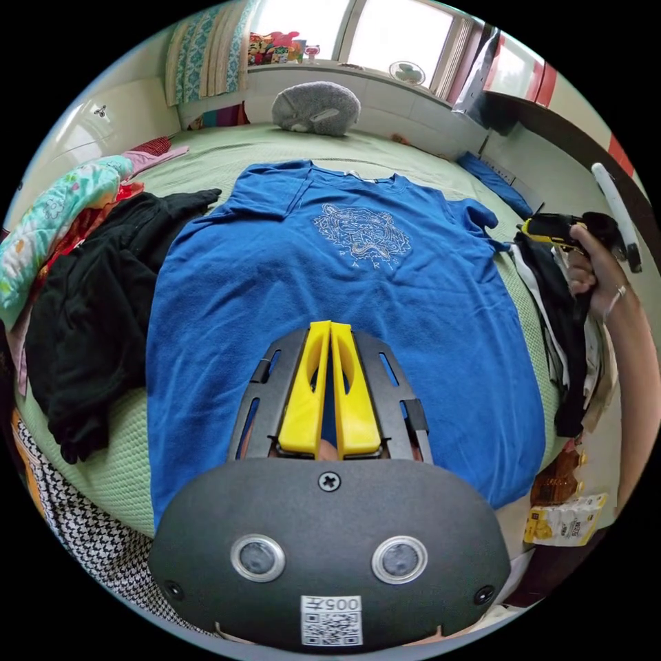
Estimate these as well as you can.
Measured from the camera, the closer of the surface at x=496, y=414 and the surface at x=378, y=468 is the surface at x=378, y=468.
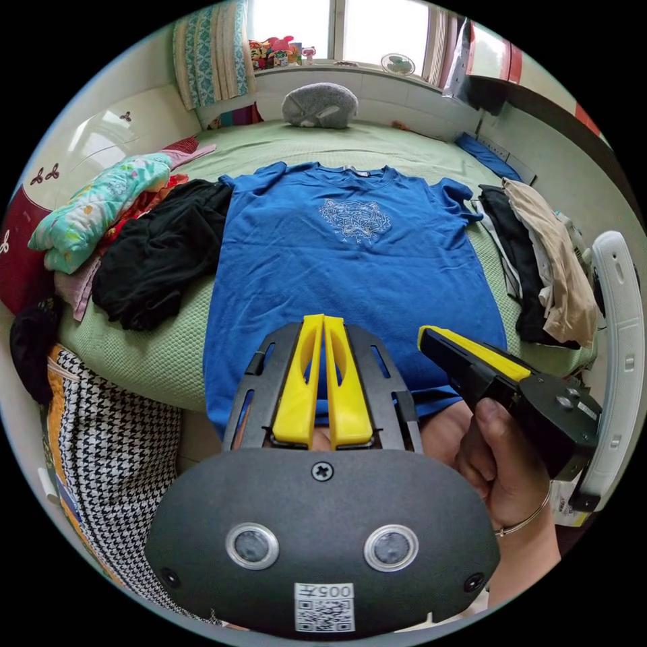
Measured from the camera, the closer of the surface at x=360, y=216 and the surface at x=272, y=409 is the surface at x=272, y=409.
